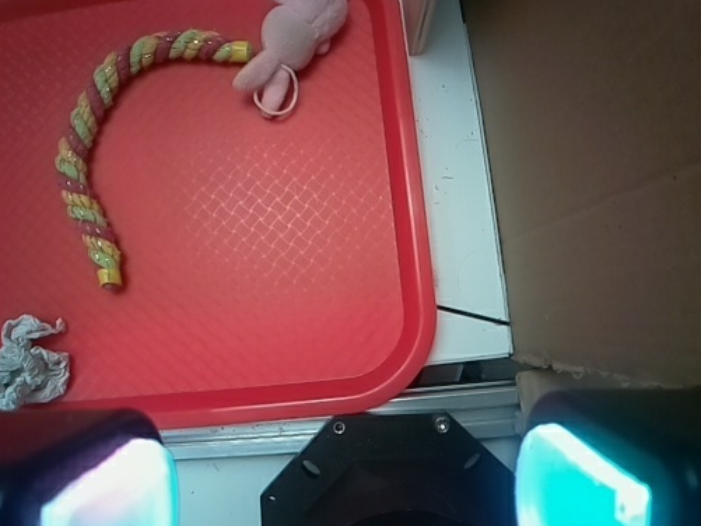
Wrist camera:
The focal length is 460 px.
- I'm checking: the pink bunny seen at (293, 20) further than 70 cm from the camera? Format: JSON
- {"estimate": false}
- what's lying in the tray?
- there's a twisted multicolored rope, a pink plush toy with a loop on it, and a crumpled pale wad.
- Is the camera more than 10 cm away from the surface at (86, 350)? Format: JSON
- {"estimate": true}
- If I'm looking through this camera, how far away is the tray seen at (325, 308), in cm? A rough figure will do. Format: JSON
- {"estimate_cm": 29}
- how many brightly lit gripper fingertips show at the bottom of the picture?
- there are two of them, one on each side.
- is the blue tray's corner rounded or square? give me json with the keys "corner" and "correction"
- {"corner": "rounded", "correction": "the tray is red, not blue"}
